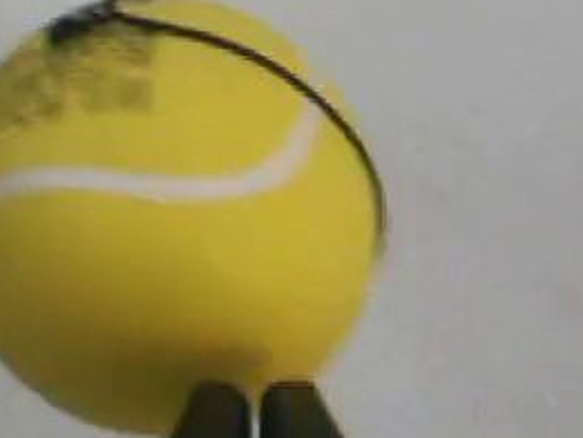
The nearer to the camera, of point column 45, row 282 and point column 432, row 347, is point column 45, row 282.
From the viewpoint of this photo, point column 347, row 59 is 0.461 m away.
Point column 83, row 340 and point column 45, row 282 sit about 0.007 m from each other.
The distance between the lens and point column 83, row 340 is 0.118 m.
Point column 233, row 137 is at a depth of 0.119 m.
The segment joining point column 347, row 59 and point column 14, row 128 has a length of 0.351 m.
